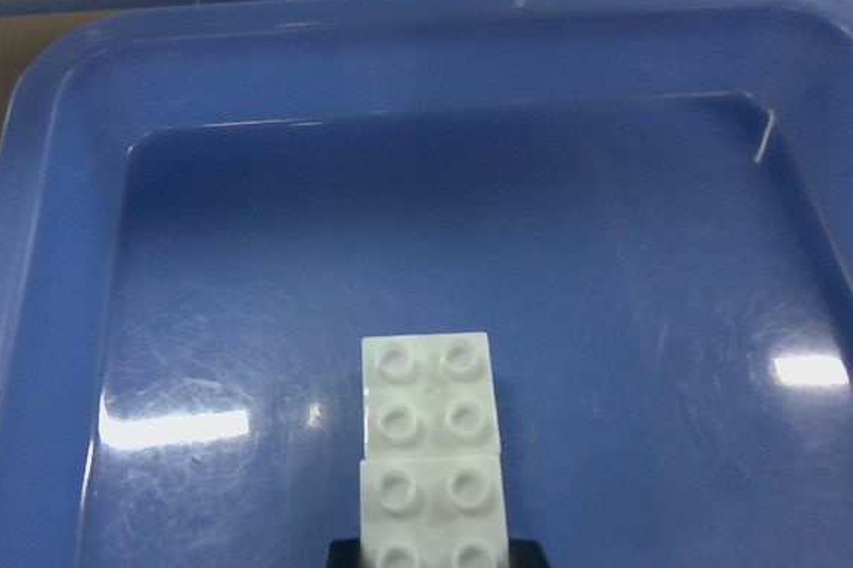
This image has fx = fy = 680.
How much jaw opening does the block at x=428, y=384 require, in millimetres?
roughly 31 millimetres
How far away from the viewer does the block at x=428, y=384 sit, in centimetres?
Around 16.6 centimetres.
